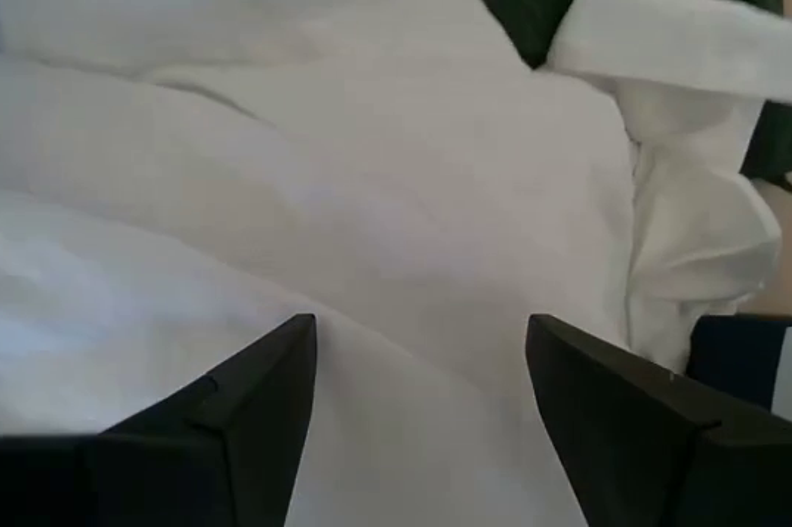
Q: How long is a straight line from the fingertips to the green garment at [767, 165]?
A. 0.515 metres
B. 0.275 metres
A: B. 0.275 metres
